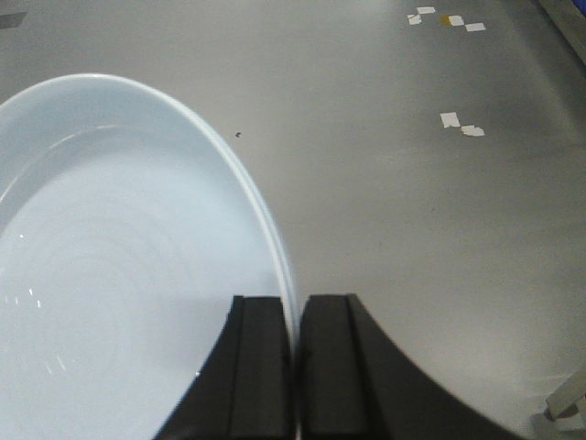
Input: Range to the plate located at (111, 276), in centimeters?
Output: 15.8 cm.
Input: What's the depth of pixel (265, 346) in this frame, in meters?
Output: 0.092 m.
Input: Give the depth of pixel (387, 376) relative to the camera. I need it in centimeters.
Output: 8.0 cm.
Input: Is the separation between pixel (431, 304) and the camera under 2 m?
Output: Yes.
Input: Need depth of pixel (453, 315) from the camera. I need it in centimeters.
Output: 112.2 cm.
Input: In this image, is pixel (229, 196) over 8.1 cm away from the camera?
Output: Yes.
